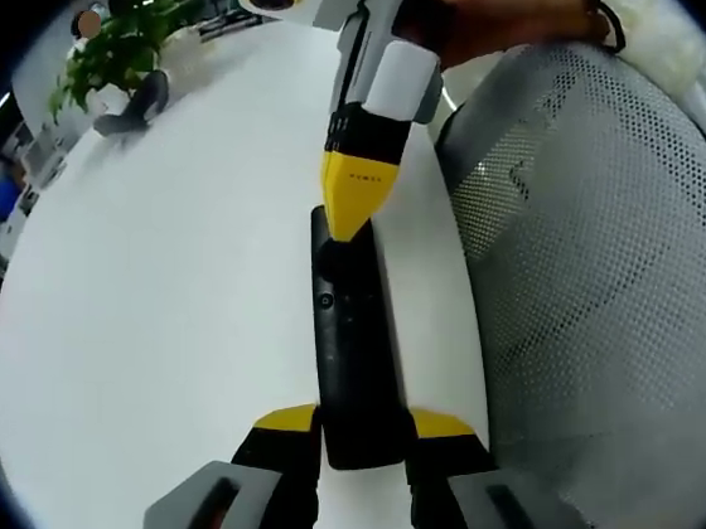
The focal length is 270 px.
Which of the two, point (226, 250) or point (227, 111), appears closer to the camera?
point (226, 250)

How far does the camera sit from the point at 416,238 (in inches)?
6.48

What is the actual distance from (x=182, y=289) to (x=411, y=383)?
16.2 centimetres

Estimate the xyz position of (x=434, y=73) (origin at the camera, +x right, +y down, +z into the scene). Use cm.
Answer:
(3.0, -7.3, 7.9)

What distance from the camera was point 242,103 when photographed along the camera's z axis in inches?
11.40

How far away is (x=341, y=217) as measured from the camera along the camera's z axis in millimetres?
121

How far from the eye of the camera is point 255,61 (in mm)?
405

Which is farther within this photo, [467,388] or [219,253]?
[219,253]

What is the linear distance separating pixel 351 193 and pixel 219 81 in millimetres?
475

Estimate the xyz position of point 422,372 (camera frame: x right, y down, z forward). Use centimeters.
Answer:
(3.6, 5.6, 12.6)

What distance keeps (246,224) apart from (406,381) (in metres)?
0.15

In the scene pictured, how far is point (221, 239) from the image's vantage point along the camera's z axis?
178 millimetres

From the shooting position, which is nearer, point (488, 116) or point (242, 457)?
point (242, 457)

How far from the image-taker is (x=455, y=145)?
19.3cm

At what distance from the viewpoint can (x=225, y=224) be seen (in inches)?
7.27

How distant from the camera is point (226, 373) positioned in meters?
0.13

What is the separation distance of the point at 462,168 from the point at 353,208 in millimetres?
124

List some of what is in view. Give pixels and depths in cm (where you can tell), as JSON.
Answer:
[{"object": "potted plant", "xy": [120, 52]}, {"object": "white desk", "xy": [151, 329], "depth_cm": 14.7}, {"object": "black remote", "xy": [353, 341], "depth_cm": 12.8}]
